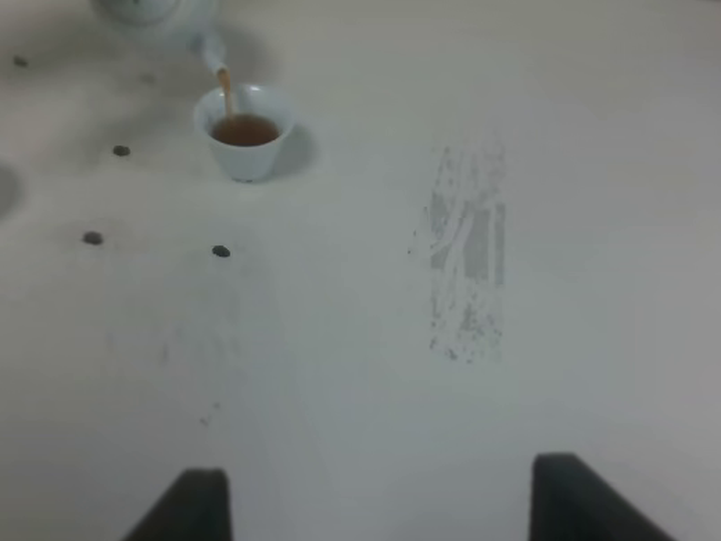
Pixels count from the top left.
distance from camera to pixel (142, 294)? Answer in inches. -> 16.8
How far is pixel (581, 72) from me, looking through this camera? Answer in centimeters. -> 57.1
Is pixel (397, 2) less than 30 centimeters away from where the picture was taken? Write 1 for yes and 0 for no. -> 0
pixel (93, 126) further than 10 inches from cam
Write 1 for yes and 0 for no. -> 1
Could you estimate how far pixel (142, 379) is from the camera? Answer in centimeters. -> 39.5
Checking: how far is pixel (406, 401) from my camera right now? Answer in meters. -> 0.395
